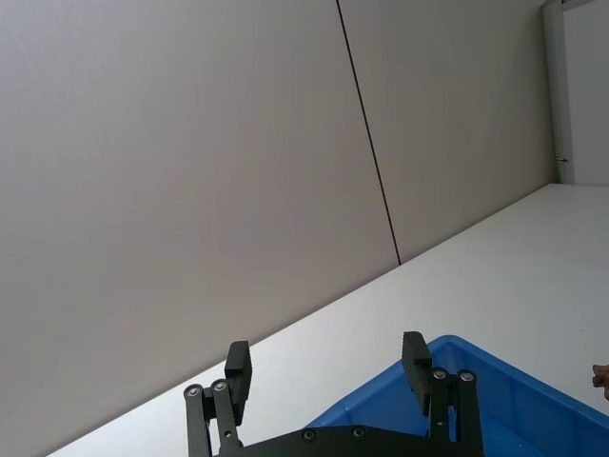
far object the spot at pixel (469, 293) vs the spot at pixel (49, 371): spot at pixel (469, 293)
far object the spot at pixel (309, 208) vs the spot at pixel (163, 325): spot at pixel (309, 208)
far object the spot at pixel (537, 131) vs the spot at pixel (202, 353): spot at pixel (537, 131)
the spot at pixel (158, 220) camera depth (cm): 47
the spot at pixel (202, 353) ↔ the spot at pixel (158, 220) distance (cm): 20
